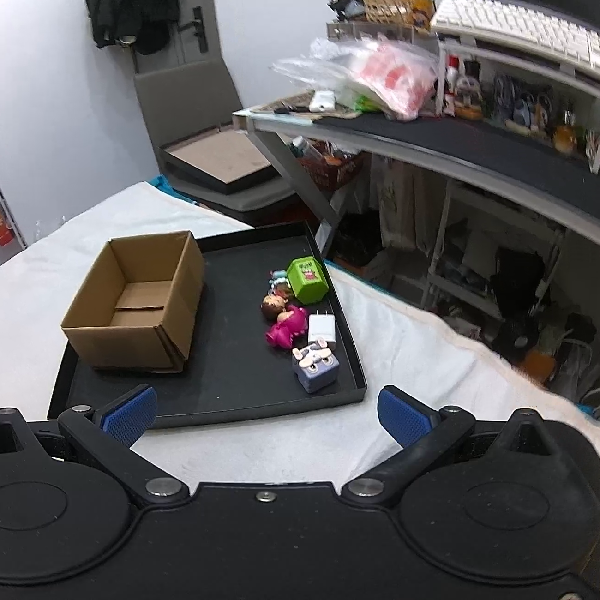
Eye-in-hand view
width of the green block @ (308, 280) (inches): 2
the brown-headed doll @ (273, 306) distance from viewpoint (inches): 19
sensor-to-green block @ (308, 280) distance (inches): 19
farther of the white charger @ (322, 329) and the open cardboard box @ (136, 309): open cardboard box
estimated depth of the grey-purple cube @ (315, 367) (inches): 16
